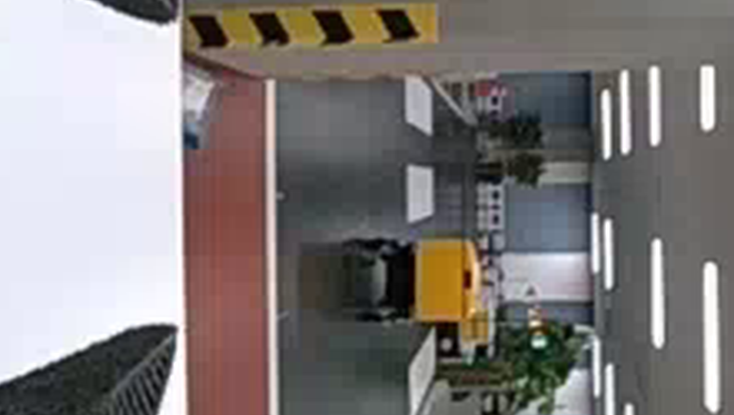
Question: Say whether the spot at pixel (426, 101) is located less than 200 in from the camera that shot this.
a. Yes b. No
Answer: b

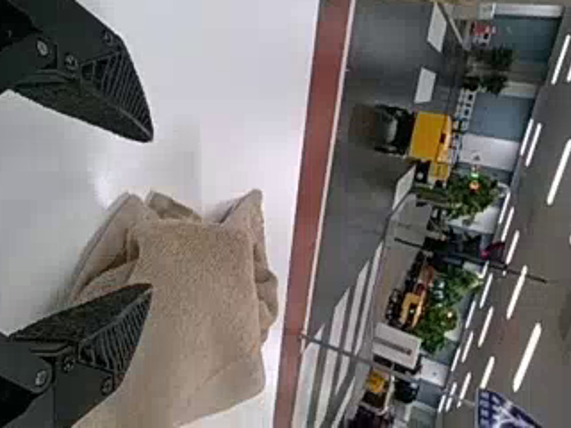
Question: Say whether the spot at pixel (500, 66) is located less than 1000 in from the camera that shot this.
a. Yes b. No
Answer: a

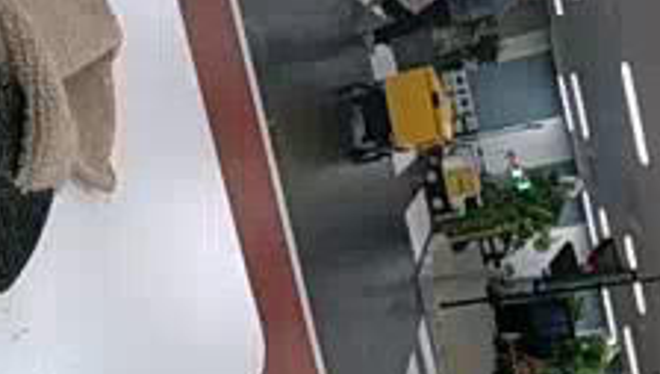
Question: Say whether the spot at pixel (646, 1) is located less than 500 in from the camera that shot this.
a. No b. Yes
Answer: b

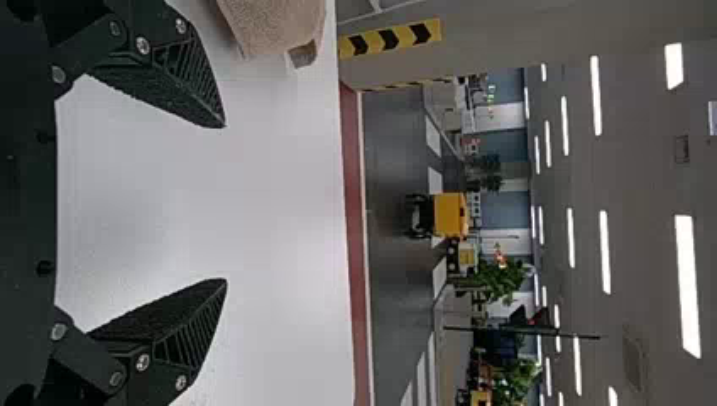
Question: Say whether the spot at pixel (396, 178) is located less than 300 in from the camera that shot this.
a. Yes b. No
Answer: a

